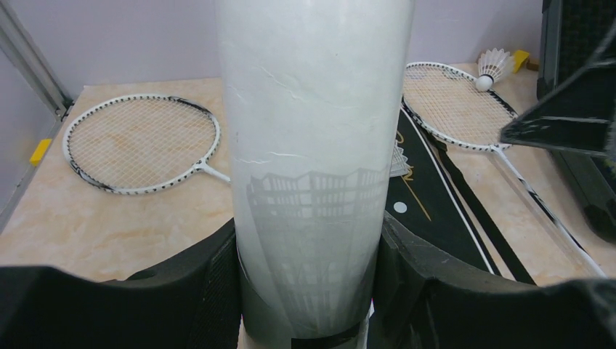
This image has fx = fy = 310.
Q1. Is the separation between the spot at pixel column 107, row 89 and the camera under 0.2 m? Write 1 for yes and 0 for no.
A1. 0

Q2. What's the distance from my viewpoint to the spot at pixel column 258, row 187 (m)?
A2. That's 0.089 m.

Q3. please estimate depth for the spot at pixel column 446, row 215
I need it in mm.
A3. The spot at pixel column 446, row 215 sits about 379 mm away.

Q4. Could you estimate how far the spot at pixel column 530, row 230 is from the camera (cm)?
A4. It's 38.2 cm away.

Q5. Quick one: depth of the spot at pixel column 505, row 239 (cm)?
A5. The depth is 37.4 cm.

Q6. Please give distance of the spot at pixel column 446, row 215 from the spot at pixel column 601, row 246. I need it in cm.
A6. The distance is about 18.6 cm.

